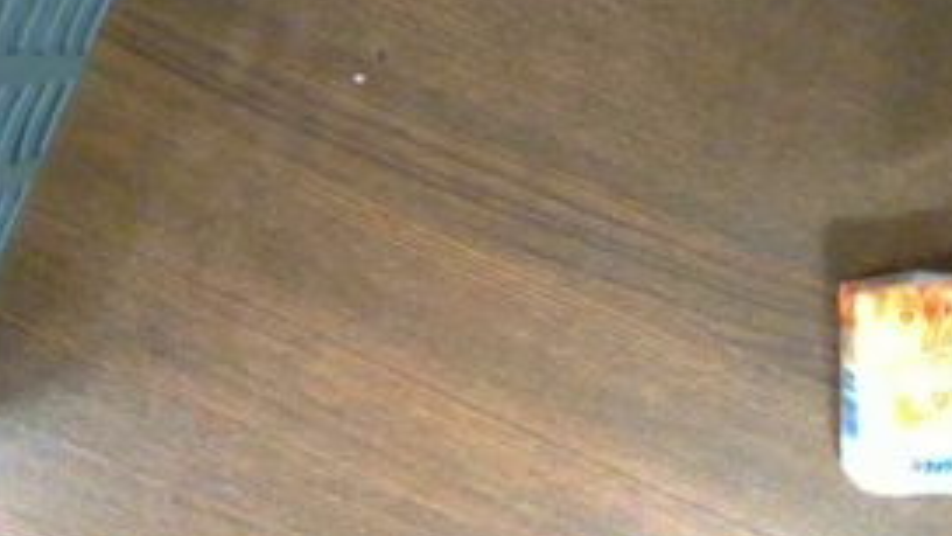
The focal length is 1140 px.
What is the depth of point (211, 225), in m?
0.418
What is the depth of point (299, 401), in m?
0.421
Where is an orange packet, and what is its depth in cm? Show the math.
Position in the image: (922, 317)
Opposite edges: (925, 275), (925, 492)
Span in pixels = 492 - 275 = 217 px
Physical span ≈ 7.9 cm
Depth = focal length · physical span / span in pixels = 1140 · 7.9 / 217 = 41.5 cm
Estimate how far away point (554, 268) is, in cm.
42.2
